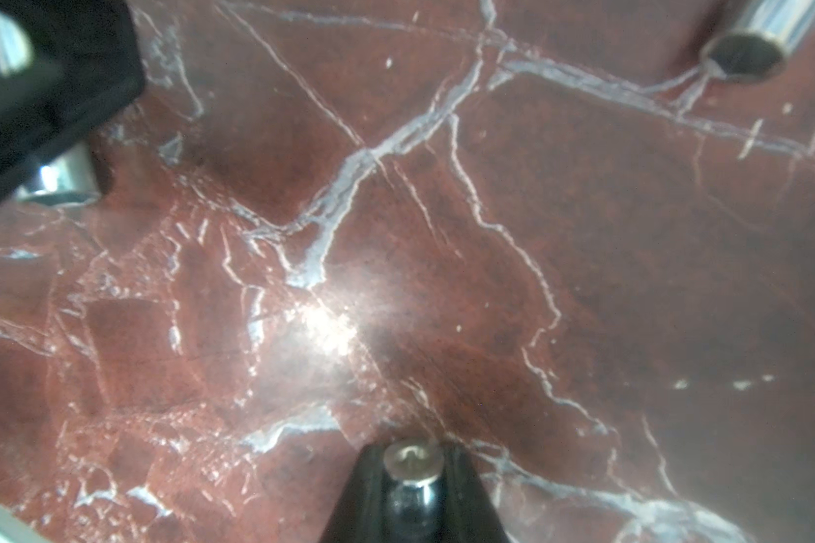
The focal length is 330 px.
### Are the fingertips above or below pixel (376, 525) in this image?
In the image, the fingertips are above pixel (376, 525).

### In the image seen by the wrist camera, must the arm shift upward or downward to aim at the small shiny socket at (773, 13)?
The gripper should go up.

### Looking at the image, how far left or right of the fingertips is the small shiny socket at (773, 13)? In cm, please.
For the small shiny socket at (773, 13): 7.9 centimeters right.

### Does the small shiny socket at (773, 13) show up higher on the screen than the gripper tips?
Yes.

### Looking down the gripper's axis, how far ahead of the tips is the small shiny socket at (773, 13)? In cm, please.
It's 2.6 centimeters.

